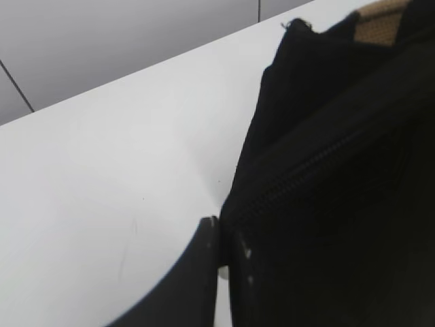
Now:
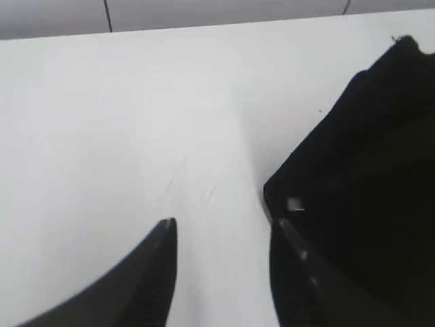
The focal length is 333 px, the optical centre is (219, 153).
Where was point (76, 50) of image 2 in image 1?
out of view
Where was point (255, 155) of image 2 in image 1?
[202, 187]
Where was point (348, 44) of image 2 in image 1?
[267, 47]
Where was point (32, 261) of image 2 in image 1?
out of view
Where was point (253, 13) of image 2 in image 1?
[171, 46]
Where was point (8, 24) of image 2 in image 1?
out of view
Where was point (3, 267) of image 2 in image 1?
out of view
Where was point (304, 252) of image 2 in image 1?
on the gripper
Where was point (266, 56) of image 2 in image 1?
[190, 83]
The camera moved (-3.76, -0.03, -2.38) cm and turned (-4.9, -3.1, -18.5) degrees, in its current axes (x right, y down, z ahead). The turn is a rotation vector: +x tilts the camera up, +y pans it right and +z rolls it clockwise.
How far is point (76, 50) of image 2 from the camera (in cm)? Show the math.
Match in image 1: out of view, so can't triangulate
Estimated depth ≈ 36.3 cm
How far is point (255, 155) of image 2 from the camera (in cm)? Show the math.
Match in image 1: (202, 187)
Lens distortion: small
Corrected for the turn = (202, 187) rotated by (4.9, 3.1, 18.5) degrees = (214, 155)
Parallax in x = 214 - 255 = -41 px
Pixels from centre = 214 - 219 = -5 px
Depth = (focal length · move right - pixels from centre · move ahead) / parallax = (333 · (-3.76) - (-5) · (-2.38)) / (-41) = (-1252.08 - 11.9) / (-41) = -1263.98 / (-41) = 30.8 cm
